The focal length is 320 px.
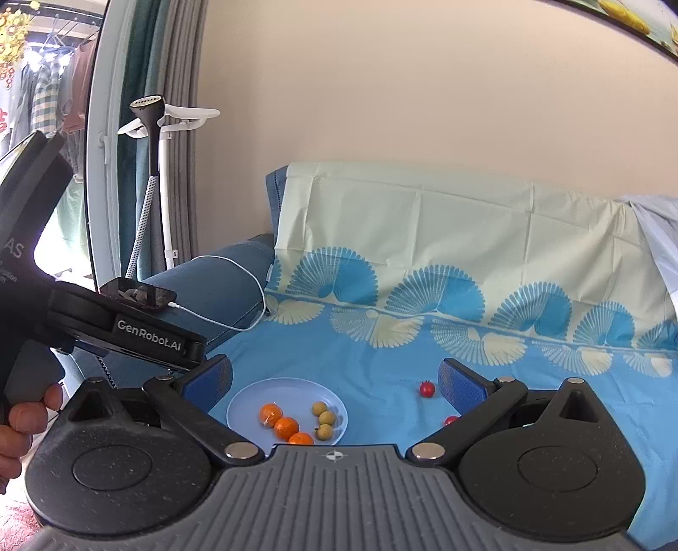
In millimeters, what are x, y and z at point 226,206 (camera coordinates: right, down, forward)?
(-427, -303, 1158)

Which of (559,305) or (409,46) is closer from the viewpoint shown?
(559,305)

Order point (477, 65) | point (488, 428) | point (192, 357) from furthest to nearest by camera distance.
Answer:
point (477, 65) > point (192, 357) > point (488, 428)

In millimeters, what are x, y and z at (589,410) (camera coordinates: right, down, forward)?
(72, 36, 63)

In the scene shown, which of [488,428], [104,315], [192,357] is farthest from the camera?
[192,357]

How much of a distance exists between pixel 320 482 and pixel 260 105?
1.184 m

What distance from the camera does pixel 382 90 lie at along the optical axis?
0.848 metres

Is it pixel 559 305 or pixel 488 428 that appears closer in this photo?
pixel 488 428

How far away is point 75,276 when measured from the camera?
6.263 ft

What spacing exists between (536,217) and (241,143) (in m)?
1.008

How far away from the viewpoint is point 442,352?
0.712m

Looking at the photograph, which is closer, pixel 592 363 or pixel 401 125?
pixel 592 363

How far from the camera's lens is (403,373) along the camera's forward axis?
640 millimetres

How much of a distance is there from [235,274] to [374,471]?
75.9cm

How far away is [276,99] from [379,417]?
3.356 feet

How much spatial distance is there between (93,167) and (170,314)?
890 millimetres

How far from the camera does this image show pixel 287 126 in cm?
98.2

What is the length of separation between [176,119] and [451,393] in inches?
41.16

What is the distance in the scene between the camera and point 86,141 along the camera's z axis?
0.835 metres

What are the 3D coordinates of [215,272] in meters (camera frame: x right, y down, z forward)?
(-0.286, -0.027, 0.716)

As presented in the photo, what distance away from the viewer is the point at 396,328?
79.3 cm

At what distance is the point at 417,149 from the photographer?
2.868 ft

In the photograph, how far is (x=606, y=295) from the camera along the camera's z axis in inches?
26.75
